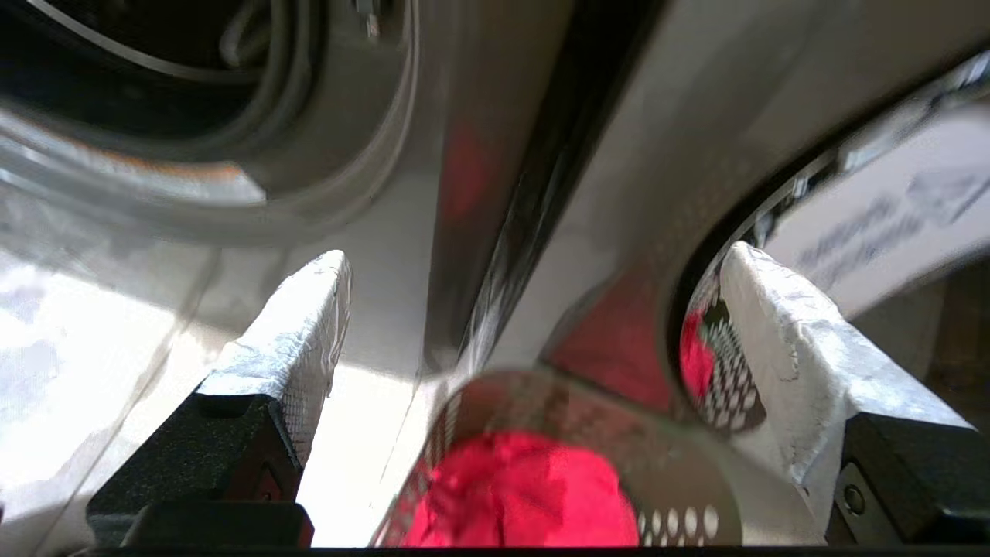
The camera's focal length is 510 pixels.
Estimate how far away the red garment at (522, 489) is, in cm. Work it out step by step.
True span: about 21.0 cm
Opposite edges: (428, 489), (619, 489)
Span in the image = 619 - 428 = 191 px
Depth = focal length * true span / span in the image = 510 * 21.0 / 191 = 56.1 cm
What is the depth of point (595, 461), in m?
0.545
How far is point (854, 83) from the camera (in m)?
0.164
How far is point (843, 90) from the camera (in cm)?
16.7
